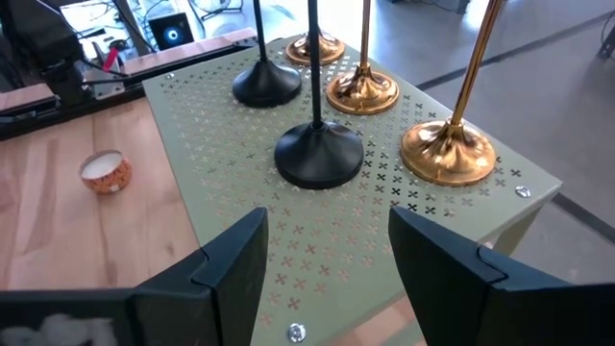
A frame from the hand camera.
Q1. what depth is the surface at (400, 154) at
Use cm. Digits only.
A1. 23.8

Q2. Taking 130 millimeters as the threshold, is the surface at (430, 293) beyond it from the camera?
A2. Nope

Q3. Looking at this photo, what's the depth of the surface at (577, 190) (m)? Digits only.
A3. 1.406

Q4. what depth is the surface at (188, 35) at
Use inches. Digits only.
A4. 79.5

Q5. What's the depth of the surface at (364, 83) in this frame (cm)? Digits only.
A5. 28.0

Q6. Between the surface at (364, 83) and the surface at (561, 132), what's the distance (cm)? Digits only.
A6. 192.6

